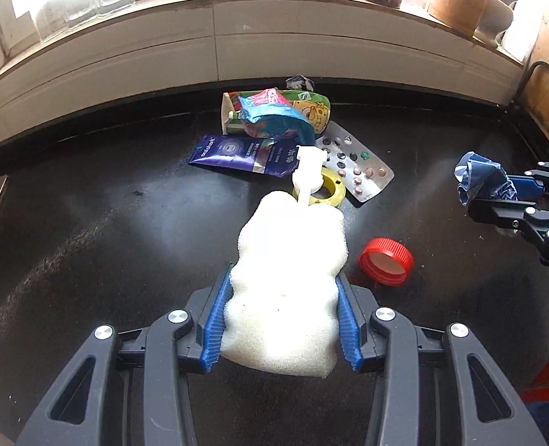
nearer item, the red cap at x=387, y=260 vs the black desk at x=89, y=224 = red cap
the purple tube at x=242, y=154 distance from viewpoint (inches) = 11.3
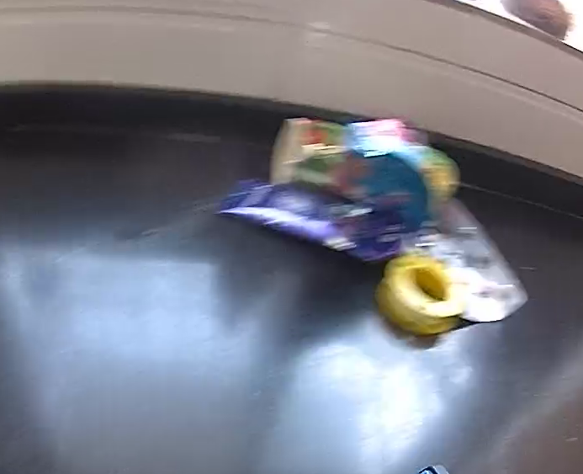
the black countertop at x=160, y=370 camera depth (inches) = 10.5
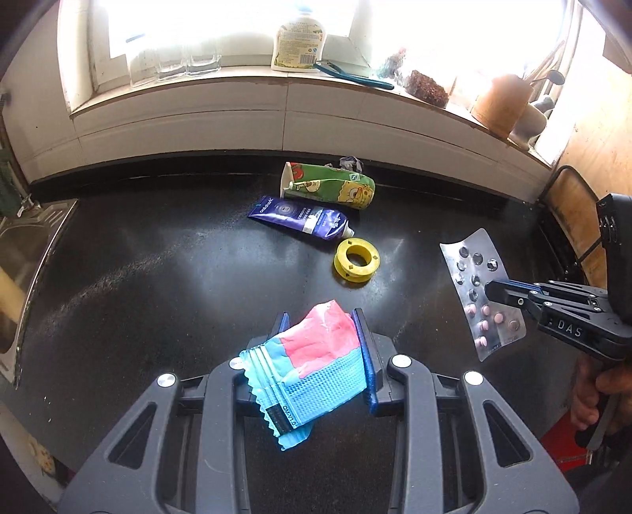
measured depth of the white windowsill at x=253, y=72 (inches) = 11.1
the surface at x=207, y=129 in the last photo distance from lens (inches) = 13.0
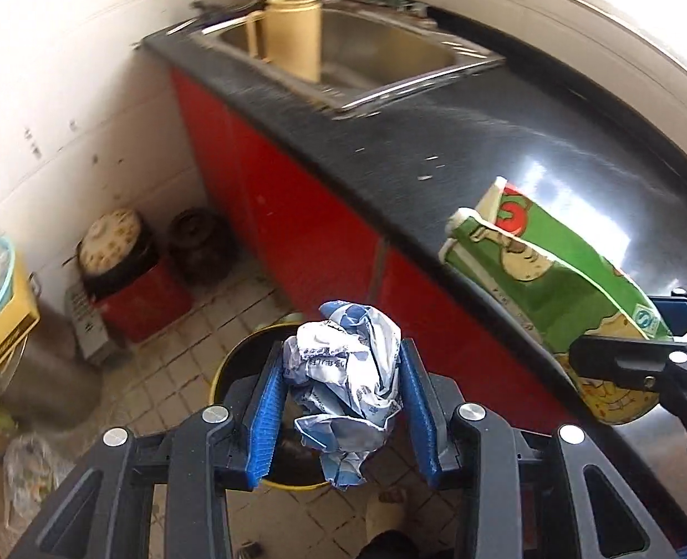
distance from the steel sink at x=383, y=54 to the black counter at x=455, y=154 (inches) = 17.7
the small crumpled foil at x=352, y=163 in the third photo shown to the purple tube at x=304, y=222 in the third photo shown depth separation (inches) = 2.0
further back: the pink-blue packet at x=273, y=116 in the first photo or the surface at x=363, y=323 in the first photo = pink-blue packet at x=273, y=116 in the first photo
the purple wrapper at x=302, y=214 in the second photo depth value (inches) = 15.0
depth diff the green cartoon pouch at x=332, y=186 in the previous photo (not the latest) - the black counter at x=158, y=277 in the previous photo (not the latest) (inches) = 2.8
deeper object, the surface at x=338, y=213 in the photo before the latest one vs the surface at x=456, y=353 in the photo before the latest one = surface at x=338, y=213 in the photo before the latest one
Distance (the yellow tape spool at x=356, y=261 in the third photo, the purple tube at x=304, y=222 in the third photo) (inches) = 3.4
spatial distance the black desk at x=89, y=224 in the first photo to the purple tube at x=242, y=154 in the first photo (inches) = 8.1
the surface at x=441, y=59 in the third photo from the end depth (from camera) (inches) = 17.4
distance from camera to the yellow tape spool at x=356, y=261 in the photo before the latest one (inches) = 12.4
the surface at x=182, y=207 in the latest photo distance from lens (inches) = 41.2
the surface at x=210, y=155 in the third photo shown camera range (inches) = 14.0
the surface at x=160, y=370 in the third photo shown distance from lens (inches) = 7.6
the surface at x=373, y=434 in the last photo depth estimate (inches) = 3.7
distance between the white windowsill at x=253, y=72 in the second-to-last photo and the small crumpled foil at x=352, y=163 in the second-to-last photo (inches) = 8.7
